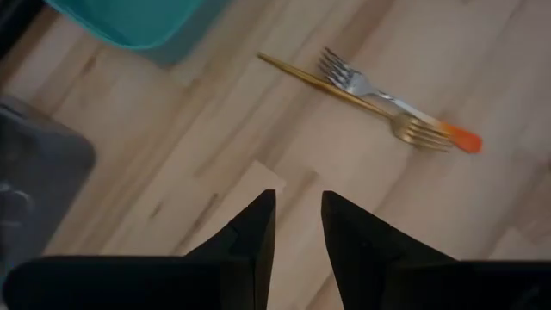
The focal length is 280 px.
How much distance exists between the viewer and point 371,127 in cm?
29.4

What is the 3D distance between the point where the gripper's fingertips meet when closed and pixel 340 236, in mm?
28

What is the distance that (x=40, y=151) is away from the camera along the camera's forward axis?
0.267 meters

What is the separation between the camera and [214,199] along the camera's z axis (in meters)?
0.282

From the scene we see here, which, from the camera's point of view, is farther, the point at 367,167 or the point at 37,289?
the point at 367,167

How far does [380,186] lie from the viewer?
29.5 centimetres

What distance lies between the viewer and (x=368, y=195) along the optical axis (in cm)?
29.5

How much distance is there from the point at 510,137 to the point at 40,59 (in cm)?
49.5

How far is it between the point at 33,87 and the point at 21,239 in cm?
14.8

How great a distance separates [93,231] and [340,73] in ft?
0.966

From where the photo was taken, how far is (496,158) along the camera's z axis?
1.000 ft

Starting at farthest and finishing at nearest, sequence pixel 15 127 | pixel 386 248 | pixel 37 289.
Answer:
pixel 15 127 → pixel 386 248 → pixel 37 289

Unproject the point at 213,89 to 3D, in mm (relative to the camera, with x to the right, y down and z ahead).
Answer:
(-65, -68, 281)

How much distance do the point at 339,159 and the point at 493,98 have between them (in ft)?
0.610

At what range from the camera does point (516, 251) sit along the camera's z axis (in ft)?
1.012

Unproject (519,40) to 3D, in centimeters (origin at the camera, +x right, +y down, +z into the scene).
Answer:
(26.8, -12.9, 30.5)

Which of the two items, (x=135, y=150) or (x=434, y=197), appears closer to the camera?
(x=135, y=150)

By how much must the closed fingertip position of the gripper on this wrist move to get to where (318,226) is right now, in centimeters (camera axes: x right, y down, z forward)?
(3.3, 5.2, 18.1)

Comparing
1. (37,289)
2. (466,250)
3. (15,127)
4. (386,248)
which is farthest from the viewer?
(466,250)

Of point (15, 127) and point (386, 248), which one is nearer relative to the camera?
point (386, 248)

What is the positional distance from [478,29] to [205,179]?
334 mm

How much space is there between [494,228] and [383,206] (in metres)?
0.131

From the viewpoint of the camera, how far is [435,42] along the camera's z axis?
298 mm

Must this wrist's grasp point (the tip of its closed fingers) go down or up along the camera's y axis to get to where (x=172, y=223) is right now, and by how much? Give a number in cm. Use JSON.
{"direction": "down", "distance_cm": 4.7}

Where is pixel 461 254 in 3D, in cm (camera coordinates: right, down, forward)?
(20.2, 10.6, 30.4)

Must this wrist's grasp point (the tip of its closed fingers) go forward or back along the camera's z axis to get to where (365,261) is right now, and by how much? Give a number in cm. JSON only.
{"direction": "back", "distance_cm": 4.2}

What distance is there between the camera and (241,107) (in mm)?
283
